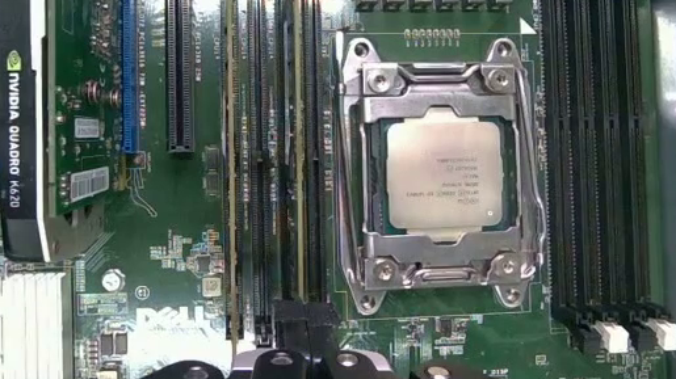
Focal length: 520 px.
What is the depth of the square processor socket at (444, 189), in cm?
19.3
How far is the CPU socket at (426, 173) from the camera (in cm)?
19.8
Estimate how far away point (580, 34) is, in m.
0.20
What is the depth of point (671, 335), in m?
0.18
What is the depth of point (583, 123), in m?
0.20
